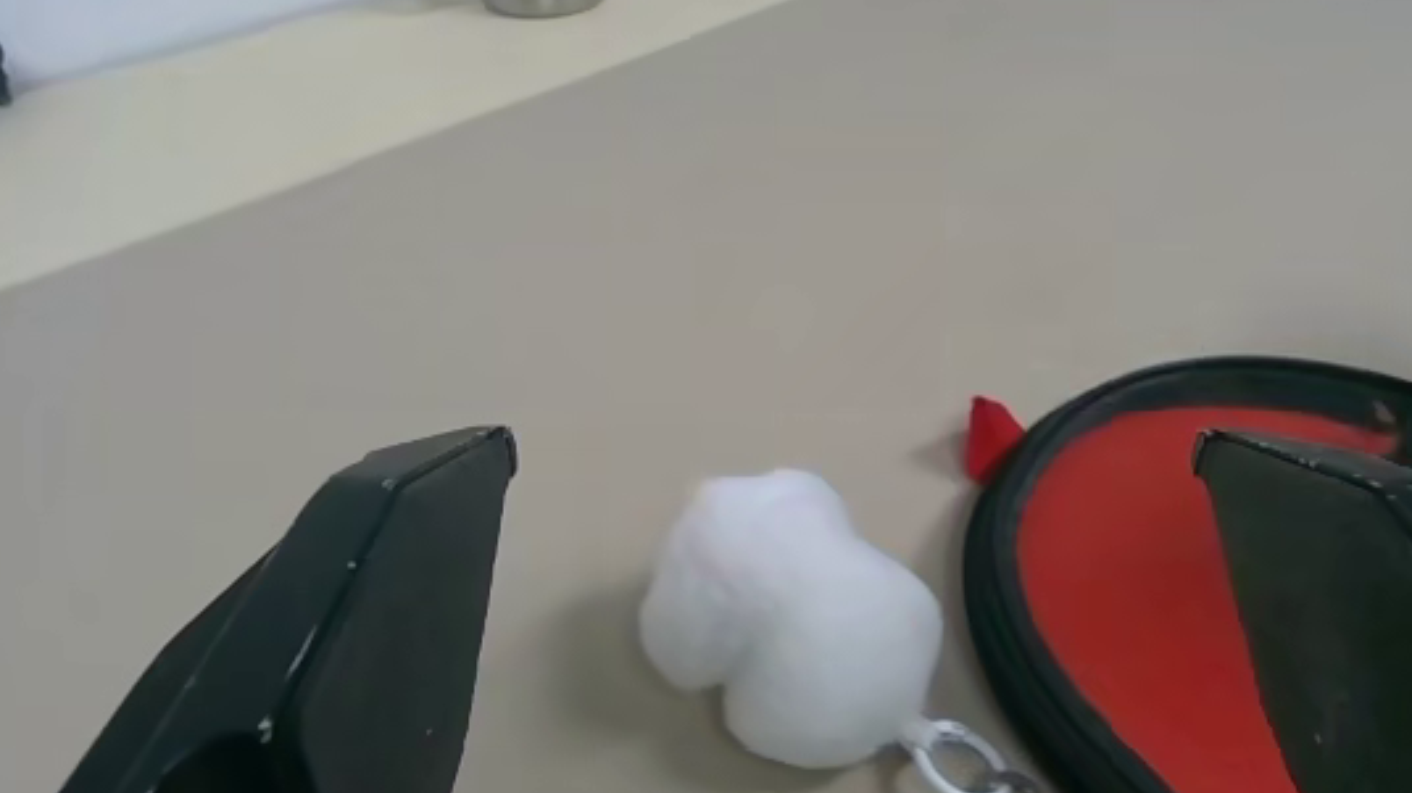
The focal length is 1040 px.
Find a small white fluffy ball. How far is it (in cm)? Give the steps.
Location: (788, 620)
Edge pixels: (681, 515), (899, 733)
Apparent size = sqrt((899 - 681)**2 + (733 - 515)**2) = 308 px
Physical size ~ 6.4 cm
Depth = focal length * physical size / apparent size = 1040 * 6.4 / 308 = 21.6 cm
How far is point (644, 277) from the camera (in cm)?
37.2
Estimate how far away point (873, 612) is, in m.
0.211
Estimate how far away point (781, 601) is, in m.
0.211
